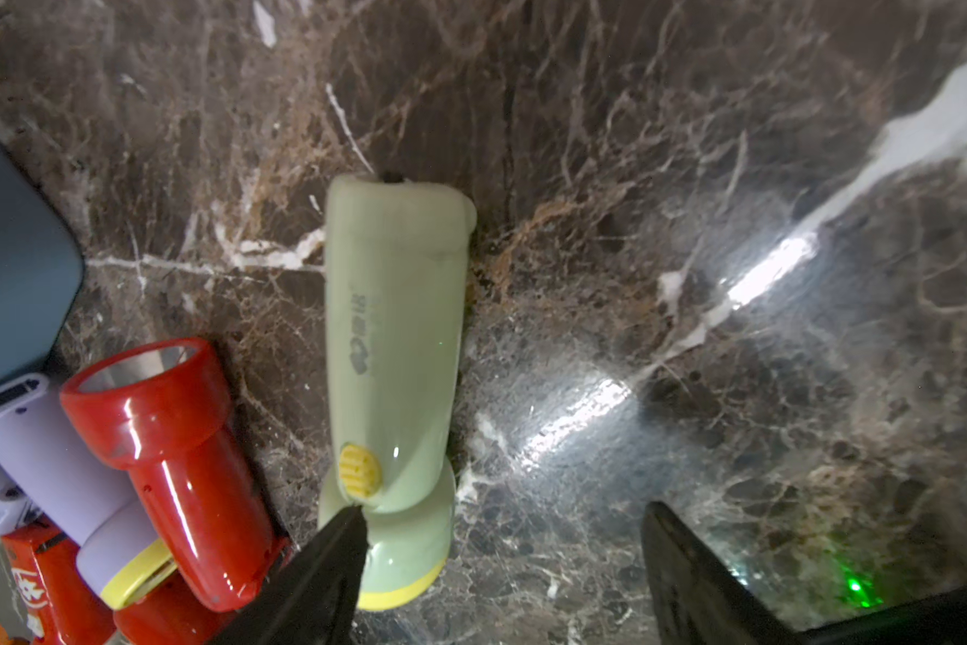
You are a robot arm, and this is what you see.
the red flashlight located at x=146, y=404 side relative to gripper (left/right): left
the red flashlight located at x=146, y=404 range from camera (m): 0.143
